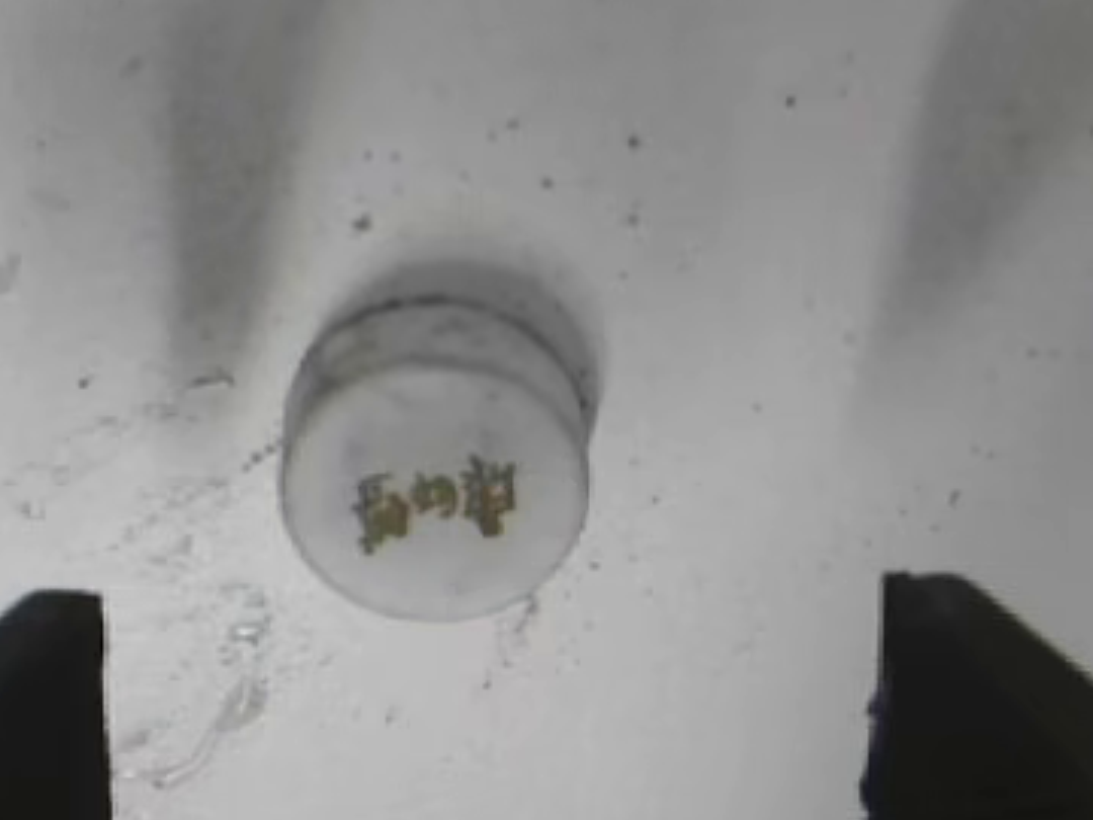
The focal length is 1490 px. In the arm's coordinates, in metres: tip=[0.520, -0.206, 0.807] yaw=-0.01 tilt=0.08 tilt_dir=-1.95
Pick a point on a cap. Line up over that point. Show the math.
Cap: pixel (438, 493)
Where the gripper would land: (502, 559)
Gap right in the image: about -0.006 m
Gap up in the image: about 0.007 m
Image right, in the arm's axes = (cos(yaw), sin(yaw)) = (cos(-0.01), sin(-0.01)) = (1.000, -0.010)
Image up, in the arm's axes = (-sin(yaw), cos(yaw)) = (0.010, 1.000)
Move = gap right * image right + gap up * image up = -0.006 * (1.000, -0.010) + 0.007 * (0.010, 1.000) = (-0.006, 0.007) m
Target = tip + move = (0.520, -0.206) + (-0.006, 0.007) = (0.514, -0.199) m
Distance to move = sqrt((-0.006)^2 + 0.007^2) = 0.009 m
Lined up before the move (within 0.02 m)? 0.009 < 0.02, so yes
